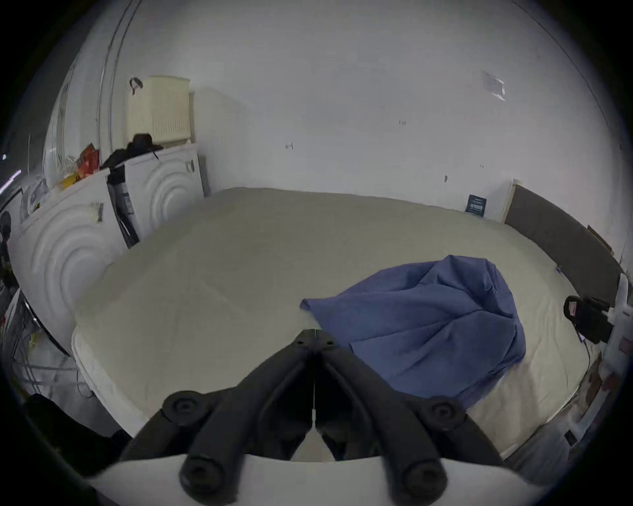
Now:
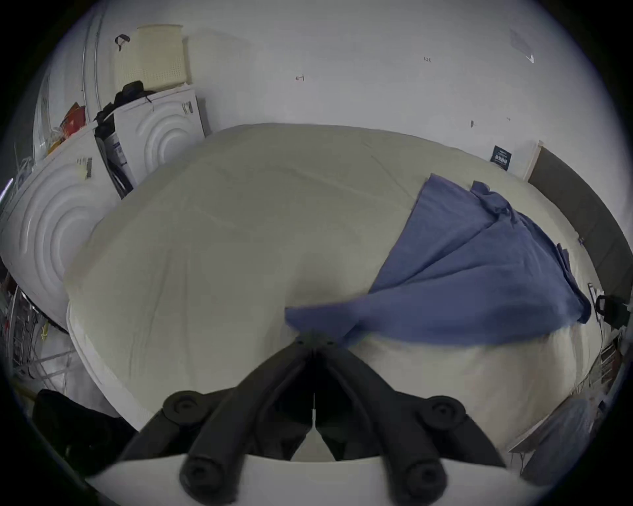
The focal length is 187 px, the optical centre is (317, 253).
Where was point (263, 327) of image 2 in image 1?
[244, 373]
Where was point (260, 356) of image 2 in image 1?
hidden
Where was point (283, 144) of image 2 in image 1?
[270, 218]
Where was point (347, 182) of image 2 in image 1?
[315, 264]
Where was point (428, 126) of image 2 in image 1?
[404, 186]
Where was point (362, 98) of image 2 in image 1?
[344, 165]
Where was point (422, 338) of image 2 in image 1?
hidden
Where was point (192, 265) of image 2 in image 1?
[197, 327]
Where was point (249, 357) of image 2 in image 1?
hidden
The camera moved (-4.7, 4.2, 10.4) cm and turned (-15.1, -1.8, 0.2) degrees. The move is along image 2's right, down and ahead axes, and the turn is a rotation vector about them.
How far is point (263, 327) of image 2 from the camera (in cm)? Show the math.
Match in image 1: (244, 373)
Lens distortion: too large to triangulate
Depth by eye ≈ 16.3 cm
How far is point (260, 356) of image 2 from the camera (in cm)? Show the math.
Match in image 1: hidden, so can't triangulate
Depth by eye ≈ 14.5 cm
